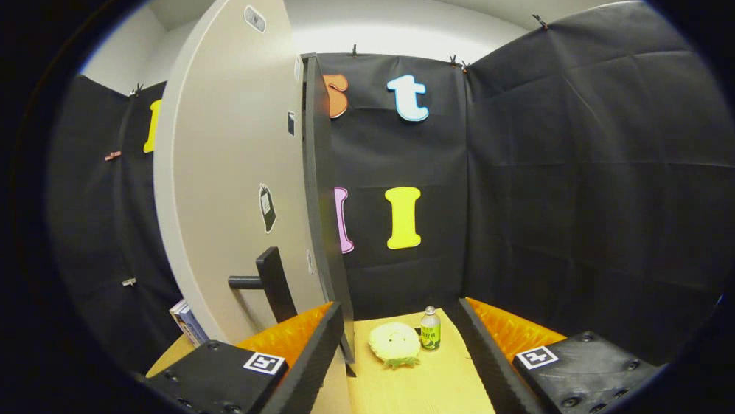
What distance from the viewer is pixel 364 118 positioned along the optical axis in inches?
37.54

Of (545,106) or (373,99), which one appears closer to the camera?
(545,106)

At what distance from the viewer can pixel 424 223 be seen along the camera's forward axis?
3.385 feet

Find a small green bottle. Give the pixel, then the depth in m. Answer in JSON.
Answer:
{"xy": [429, 328], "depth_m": 0.609}

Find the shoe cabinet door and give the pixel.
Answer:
(231, 170)

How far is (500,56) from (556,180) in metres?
0.695

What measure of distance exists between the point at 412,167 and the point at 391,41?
795 mm

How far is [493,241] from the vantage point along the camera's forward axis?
926mm

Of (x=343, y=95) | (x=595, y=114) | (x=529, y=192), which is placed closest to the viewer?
(x=595, y=114)

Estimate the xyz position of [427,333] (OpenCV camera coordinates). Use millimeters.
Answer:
(164, 433, 613)

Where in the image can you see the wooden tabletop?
(401, 399)

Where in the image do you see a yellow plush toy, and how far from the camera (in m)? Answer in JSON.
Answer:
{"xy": [394, 344], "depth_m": 0.618}

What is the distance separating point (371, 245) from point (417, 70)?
96.6cm

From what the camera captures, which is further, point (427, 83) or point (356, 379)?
point (427, 83)

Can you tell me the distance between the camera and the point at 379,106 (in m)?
0.960

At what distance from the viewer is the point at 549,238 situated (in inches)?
25.62

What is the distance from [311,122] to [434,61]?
3.229ft

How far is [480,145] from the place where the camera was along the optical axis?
97.8cm

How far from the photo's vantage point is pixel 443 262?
1.059 meters

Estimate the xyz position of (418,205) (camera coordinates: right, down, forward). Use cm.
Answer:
(21.8, -0.7, 102.2)

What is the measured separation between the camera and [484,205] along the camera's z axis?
0.974 m
